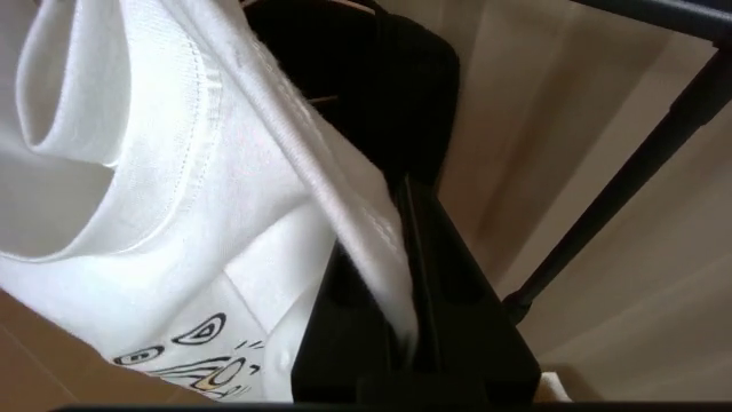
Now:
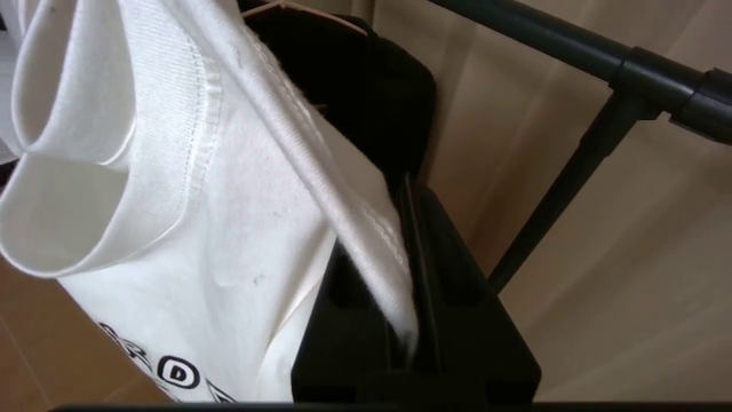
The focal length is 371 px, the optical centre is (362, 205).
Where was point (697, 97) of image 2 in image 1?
out of view
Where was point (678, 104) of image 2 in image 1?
out of view
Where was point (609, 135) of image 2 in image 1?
[709, 100]
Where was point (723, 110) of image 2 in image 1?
out of view
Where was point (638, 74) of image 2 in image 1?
out of view
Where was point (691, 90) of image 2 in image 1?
out of view
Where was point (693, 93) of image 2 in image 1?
out of view
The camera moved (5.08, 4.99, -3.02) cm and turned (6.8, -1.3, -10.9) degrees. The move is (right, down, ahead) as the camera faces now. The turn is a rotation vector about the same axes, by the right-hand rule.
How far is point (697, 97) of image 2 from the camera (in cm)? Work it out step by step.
Same point in image 1: out of view, so can't triangulate
Estimated depth ≈ 19.9 cm
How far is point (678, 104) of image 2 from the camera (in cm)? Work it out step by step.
Same point in image 1: out of view, so can't triangulate
Estimated depth ≈ 20.5 cm
